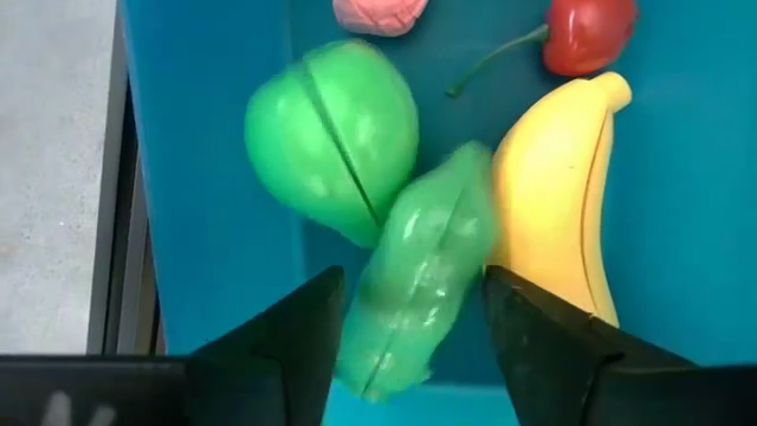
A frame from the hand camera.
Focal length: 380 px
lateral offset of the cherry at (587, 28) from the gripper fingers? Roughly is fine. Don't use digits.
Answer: right five centimetres
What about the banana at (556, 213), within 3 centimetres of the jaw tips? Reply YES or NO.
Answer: NO
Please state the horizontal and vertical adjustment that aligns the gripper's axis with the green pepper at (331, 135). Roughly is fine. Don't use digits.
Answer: left two centimetres, up four centimetres
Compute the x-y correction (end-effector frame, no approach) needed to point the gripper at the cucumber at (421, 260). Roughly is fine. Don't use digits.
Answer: right zero centimetres, up one centimetre
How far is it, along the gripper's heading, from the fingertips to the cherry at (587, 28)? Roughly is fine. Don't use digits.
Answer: two centimetres
